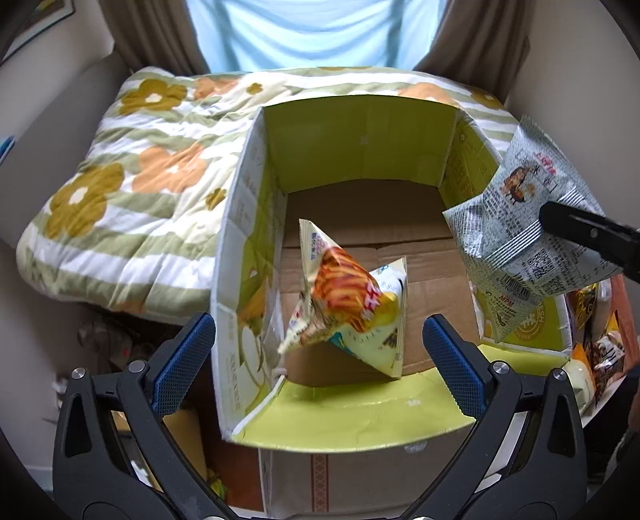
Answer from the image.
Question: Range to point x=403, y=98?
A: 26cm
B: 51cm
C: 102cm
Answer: A

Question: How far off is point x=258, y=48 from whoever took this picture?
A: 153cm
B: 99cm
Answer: B

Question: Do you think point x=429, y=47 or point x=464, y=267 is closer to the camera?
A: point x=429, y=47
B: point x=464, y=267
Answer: B

